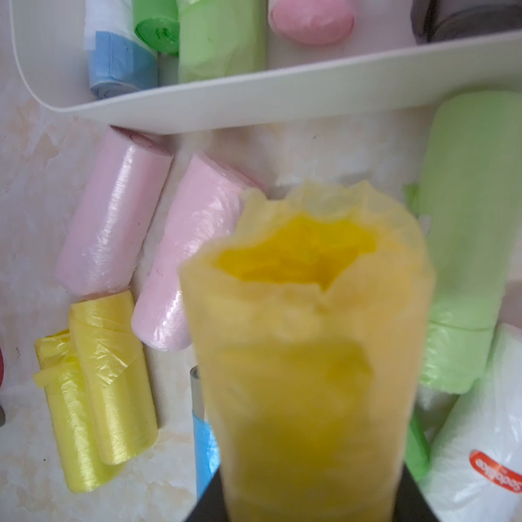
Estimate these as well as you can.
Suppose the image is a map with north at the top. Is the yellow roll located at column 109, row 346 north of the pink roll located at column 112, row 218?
No.
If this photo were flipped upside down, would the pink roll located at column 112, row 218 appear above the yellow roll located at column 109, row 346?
No.
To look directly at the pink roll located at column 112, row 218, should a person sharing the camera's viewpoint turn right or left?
Left.
